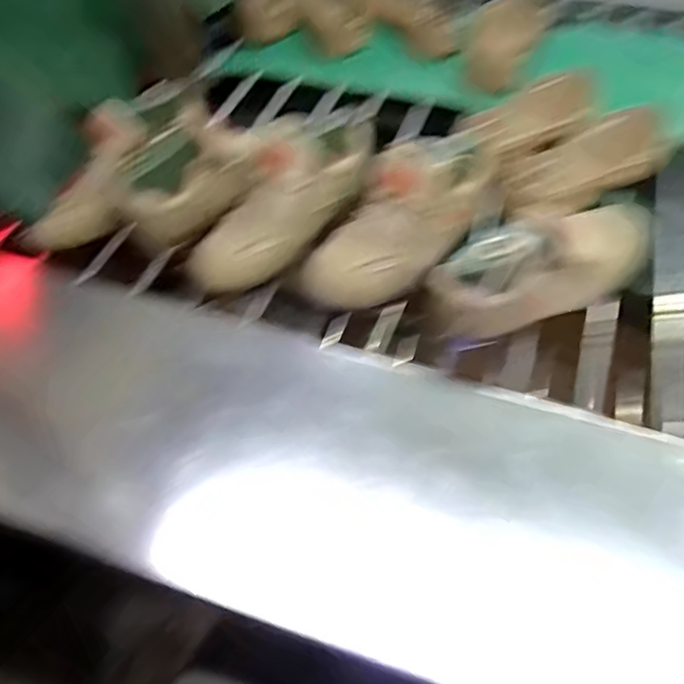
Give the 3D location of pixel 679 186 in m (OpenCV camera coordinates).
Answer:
(0.421, -0.194, 0.670)

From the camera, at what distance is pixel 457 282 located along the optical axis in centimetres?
49.4

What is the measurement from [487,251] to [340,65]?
19.72 inches

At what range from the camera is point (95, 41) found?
2.136 feet

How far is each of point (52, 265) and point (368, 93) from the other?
504mm

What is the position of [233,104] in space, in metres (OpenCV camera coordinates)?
(-0.162, -0.354, 0.800)

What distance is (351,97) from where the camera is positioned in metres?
0.79

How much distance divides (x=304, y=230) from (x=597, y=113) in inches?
17.27

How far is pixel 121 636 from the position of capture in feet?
3.25

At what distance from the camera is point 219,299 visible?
23.87 inches

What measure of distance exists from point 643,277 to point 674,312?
62 millimetres

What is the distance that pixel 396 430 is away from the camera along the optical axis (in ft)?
1.59

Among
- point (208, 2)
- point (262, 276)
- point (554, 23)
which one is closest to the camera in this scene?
point (262, 276)

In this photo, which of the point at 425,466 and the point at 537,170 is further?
the point at 537,170

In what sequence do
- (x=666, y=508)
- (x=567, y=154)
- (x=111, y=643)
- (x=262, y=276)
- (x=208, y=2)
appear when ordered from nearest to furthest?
1. (x=666, y=508)
2. (x=262, y=276)
3. (x=567, y=154)
4. (x=208, y=2)
5. (x=111, y=643)

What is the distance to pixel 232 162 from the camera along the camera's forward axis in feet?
1.99

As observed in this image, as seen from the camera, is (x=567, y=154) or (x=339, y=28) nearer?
(x=567, y=154)

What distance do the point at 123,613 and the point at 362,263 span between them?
86.3 centimetres

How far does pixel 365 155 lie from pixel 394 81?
0.949 feet

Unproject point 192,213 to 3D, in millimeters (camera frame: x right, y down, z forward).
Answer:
(-171, -146, 612)

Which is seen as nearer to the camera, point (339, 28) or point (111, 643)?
point (339, 28)

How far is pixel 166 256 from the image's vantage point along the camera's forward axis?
0.62 meters

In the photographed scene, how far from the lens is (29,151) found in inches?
23.21
